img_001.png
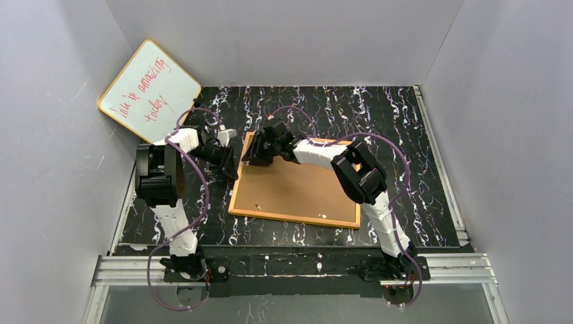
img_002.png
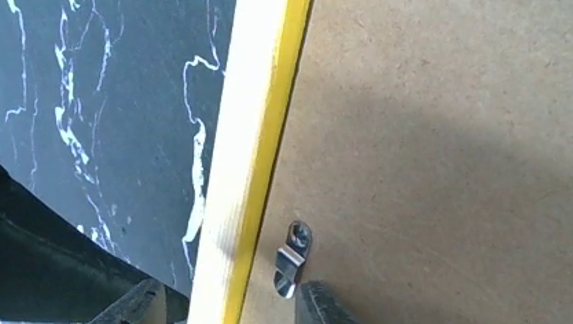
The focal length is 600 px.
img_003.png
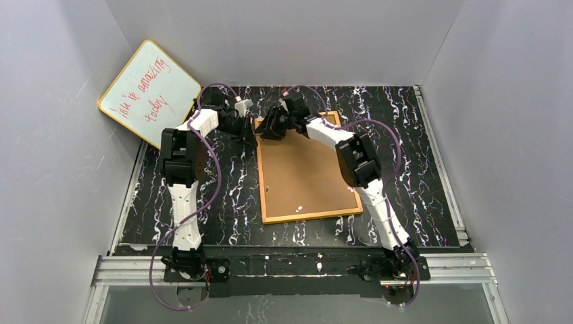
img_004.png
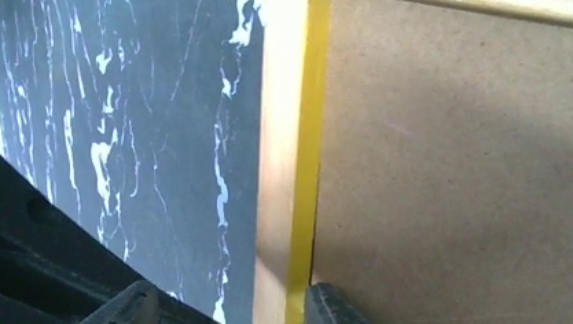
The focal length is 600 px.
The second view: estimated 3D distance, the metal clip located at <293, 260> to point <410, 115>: 5.4 cm
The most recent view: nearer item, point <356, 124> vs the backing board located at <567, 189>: the backing board located at <567, 189>
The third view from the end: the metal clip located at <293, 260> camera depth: 15.5 cm
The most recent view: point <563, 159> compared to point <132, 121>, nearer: point <563, 159>
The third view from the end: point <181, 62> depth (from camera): 19.0 cm
